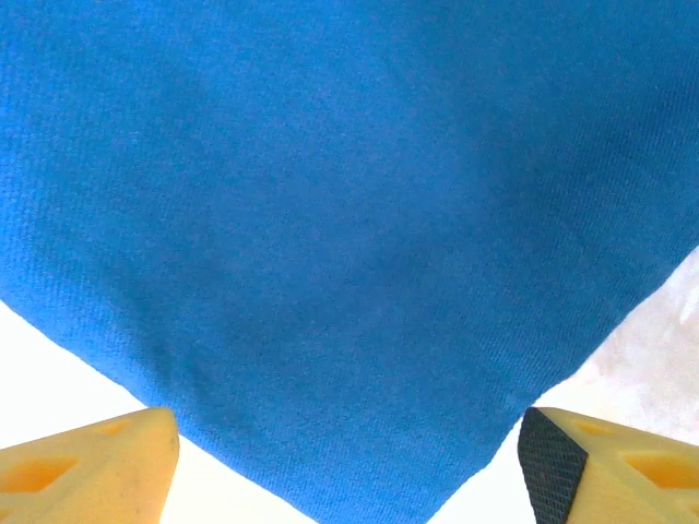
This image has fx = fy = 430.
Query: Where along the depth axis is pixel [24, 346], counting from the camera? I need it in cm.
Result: 13.6
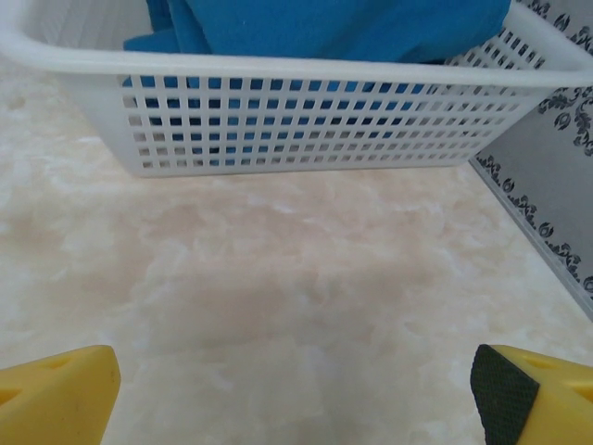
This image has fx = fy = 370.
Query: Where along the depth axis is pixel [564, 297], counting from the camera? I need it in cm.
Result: 24.5
